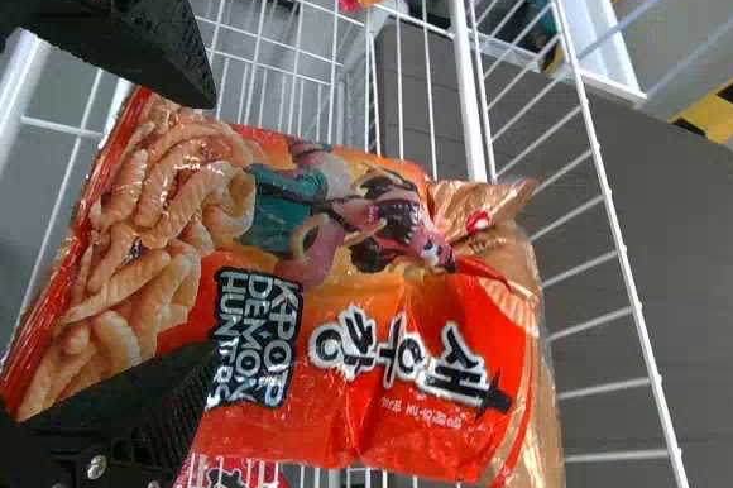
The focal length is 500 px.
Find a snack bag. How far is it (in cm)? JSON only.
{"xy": [367, 293], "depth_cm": 20.7}
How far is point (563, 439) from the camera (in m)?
0.488
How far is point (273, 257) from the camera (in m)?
0.199
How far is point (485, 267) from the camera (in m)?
0.215
